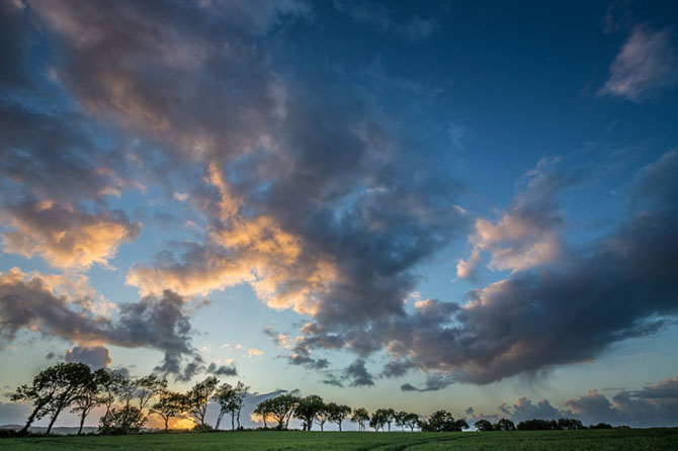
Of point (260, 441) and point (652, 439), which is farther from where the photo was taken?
point (260, 441)

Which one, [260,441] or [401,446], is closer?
[401,446]

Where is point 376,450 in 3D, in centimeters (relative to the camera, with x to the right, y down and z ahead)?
(564, 3345, 4850)

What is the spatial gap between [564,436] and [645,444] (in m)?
27.2

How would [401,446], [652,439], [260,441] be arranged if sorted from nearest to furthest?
[652,439], [401,446], [260,441]

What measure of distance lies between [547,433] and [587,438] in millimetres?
25806

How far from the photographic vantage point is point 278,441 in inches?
2872

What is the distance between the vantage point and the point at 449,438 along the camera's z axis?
73062 millimetres

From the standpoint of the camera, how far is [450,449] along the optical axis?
148ft

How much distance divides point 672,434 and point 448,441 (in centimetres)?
3294

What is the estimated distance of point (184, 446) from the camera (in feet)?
197

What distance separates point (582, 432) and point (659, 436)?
30745 mm

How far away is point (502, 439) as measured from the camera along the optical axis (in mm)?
59125

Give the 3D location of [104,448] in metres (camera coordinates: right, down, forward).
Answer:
(-42.38, 40.37, 59.06)

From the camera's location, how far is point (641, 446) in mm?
36125

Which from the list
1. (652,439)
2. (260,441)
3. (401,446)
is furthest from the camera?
(260,441)

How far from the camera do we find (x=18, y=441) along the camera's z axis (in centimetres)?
7506

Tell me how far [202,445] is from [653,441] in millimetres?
69213

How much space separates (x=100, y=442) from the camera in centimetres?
7481

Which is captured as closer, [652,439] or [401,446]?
[652,439]

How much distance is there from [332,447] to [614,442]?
1555 inches

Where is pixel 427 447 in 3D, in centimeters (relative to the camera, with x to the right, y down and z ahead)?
(1356, 3402, 5000)

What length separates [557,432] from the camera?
75438 mm
